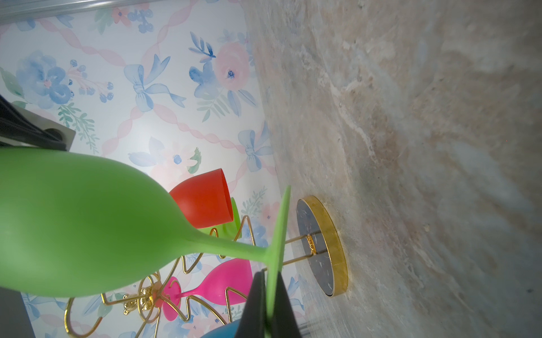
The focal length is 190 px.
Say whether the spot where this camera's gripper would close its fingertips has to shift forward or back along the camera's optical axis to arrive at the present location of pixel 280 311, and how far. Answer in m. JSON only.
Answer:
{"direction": "back", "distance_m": 0.027}

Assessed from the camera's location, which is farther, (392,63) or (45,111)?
(45,111)

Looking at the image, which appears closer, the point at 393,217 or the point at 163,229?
the point at 163,229

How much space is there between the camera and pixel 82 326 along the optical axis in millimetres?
673

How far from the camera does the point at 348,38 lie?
0.157 m

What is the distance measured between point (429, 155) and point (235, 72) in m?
0.660

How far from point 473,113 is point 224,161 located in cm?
64.3

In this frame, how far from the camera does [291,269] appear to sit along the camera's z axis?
2.413 feet

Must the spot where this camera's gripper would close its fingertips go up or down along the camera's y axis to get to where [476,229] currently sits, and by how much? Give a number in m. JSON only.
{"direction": "up", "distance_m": 0.025}

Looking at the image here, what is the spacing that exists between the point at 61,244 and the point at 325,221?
263 mm

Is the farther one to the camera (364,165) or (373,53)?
(364,165)

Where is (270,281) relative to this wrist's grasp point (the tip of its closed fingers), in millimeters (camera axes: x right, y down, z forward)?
(2, -8, -14)

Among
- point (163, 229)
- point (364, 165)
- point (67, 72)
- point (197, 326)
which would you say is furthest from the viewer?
point (197, 326)

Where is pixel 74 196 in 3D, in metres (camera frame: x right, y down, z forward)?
(-0.094, 0.010, 0.093)

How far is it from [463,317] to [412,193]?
71 millimetres

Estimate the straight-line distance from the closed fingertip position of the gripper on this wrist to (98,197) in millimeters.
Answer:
93

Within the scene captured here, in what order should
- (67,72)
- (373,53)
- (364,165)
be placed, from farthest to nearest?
1. (67,72)
2. (364,165)
3. (373,53)

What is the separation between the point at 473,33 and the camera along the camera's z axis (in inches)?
3.20

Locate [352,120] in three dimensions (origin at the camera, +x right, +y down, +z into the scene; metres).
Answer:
(0.080, -0.046, 0.176)

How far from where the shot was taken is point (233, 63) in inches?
25.57

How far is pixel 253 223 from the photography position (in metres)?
0.712

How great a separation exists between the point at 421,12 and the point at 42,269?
8.64 inches

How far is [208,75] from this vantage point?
645 millimetres

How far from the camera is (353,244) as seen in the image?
0.225 m

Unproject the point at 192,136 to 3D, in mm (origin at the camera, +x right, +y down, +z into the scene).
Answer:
(-256, -121, 660)

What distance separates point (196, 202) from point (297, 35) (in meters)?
0.256

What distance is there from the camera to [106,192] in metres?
0.098
